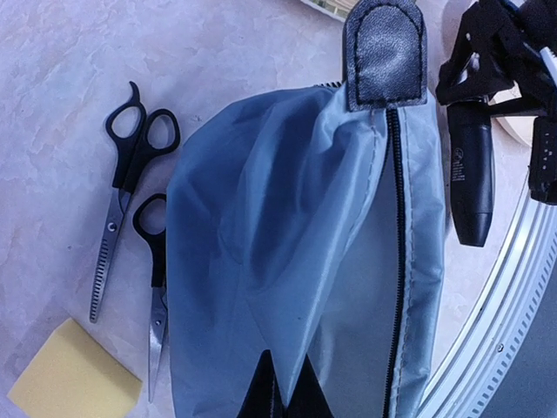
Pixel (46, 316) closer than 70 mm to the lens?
Nope
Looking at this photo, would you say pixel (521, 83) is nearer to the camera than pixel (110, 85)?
Yep
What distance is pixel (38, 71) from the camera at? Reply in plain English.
The distance from the camera to pixel (38, 71) is 169 mm.
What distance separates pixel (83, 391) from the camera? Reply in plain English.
The camera's distance to pixel (83, 391) comes out to 144 mm.
